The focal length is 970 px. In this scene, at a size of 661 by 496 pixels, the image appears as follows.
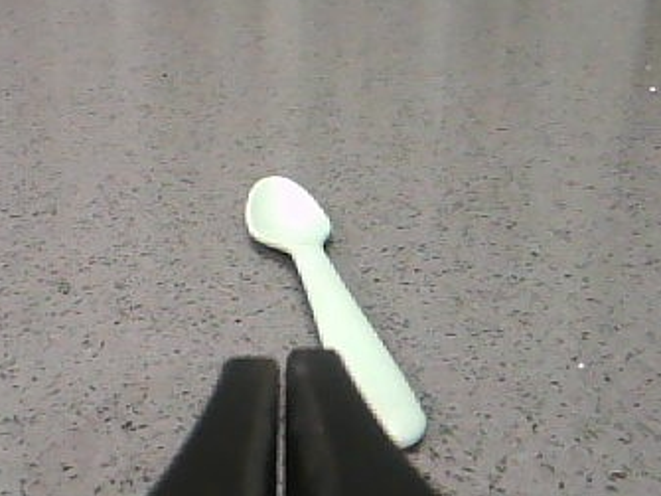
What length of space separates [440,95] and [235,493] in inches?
18.60

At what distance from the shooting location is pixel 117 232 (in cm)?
38.7

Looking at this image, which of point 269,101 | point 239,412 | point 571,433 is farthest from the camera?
point 269,101

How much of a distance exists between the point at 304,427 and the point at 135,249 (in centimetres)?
28.6

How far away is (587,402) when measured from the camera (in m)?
0.307

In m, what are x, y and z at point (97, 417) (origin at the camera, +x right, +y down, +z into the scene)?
(-0.068, 0.050, 0.289)

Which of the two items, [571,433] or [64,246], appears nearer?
[571,433]

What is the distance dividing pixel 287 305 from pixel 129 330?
5.5 centimetres

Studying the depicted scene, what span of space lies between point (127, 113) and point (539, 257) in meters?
0.232

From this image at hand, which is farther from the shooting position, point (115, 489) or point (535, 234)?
point (535, 234)

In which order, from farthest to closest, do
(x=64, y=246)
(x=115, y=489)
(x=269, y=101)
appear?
(x=269, y=101) > (x=64, y=246) > (x=115, y=489)

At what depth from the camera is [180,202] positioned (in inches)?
16.24

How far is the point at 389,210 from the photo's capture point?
0.413 m

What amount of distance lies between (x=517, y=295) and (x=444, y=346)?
45mm

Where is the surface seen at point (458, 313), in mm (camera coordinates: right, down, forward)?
(44, 22, 346)

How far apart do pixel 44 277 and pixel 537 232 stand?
194 millimetres

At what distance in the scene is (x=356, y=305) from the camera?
33.1cm

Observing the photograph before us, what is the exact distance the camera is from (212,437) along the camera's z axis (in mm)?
95

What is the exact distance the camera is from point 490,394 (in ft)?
1.009

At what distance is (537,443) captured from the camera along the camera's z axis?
0.289 metres

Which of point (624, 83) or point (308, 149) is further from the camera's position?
point (624, 83)

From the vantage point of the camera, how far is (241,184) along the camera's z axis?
42.9 cm

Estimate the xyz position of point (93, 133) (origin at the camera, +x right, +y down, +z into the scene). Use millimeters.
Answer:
(-117, -56, 477)
